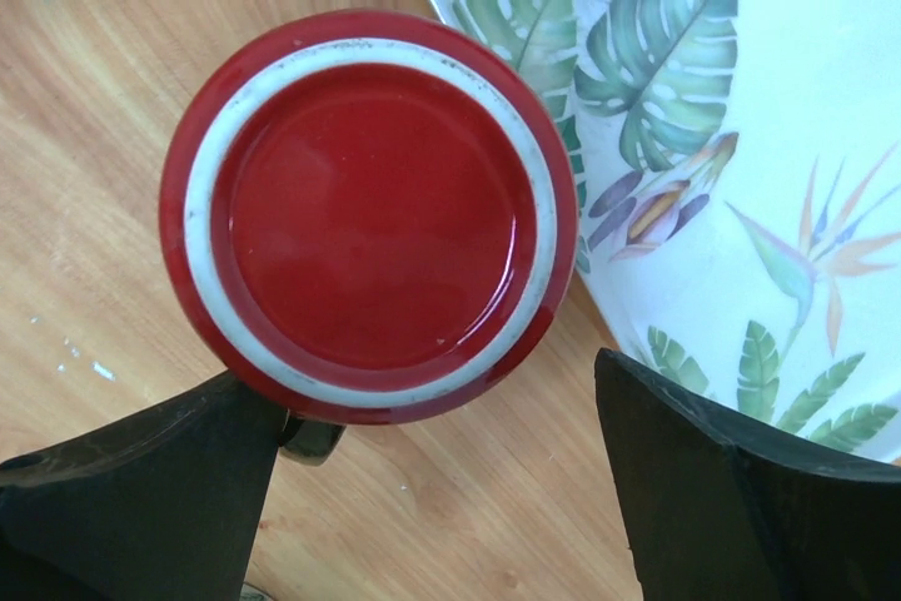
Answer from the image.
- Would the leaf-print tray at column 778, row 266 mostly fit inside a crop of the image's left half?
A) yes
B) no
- B
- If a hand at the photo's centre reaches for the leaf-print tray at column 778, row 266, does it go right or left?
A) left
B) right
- B
